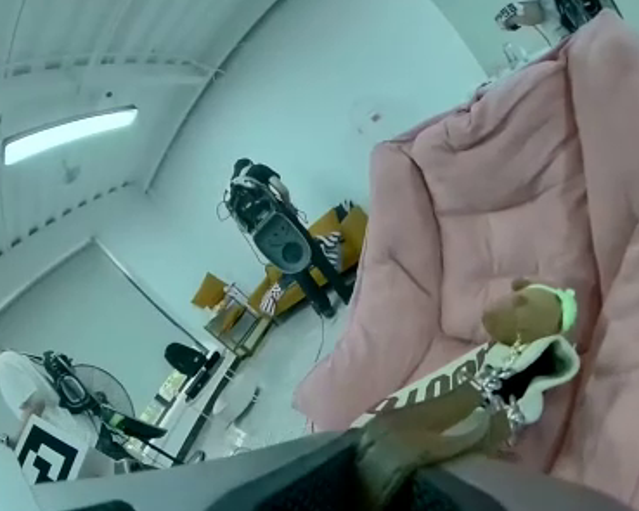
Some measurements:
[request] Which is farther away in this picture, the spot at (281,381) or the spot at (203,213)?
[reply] The spot at (203,213) is farther.
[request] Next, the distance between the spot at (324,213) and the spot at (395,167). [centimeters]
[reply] That's roughly 241 cm.
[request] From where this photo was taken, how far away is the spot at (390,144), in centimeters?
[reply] Roughly 67 cm from the viewpoint.
